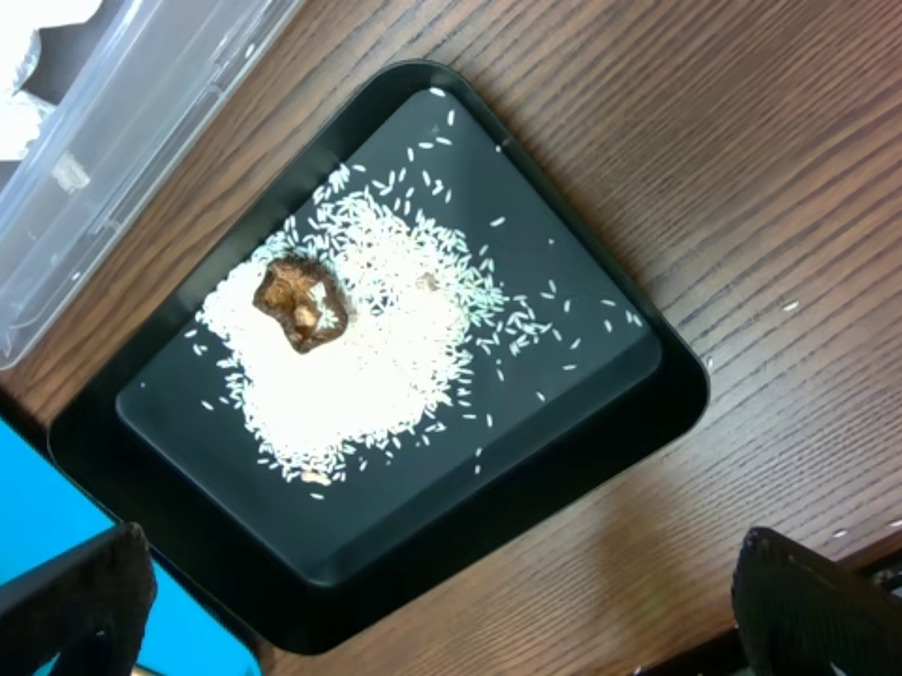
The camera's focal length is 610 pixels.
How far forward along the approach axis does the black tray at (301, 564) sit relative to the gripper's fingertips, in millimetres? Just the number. 199
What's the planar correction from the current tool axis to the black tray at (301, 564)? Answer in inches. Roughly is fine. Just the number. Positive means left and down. 3, 8
